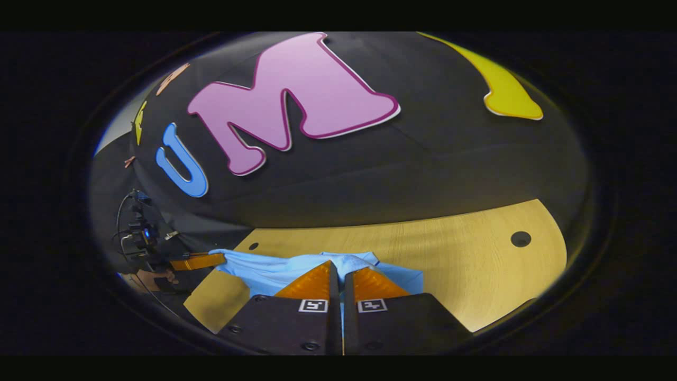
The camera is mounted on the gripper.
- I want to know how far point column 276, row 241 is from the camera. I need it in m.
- about 0.604 metres
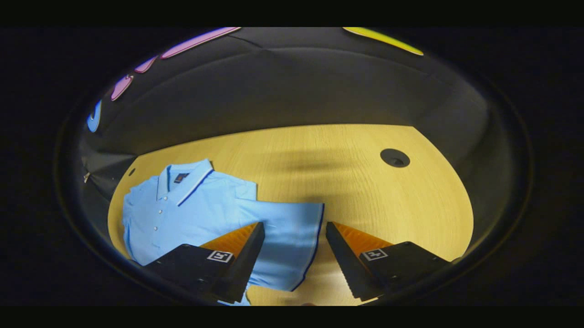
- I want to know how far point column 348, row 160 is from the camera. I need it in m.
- about 0.227 metres
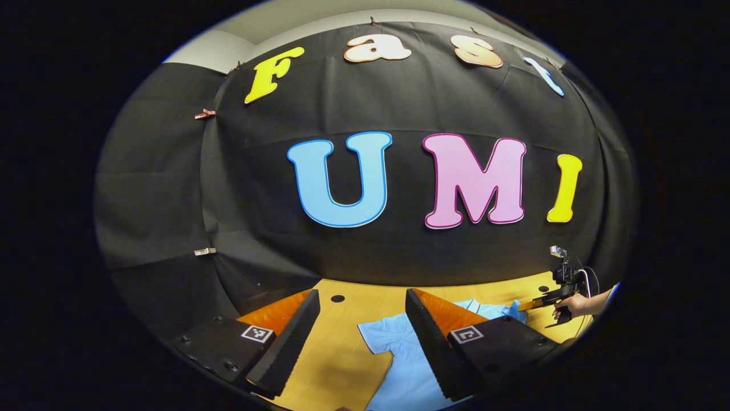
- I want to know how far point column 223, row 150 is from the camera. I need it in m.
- about 0.622 metres
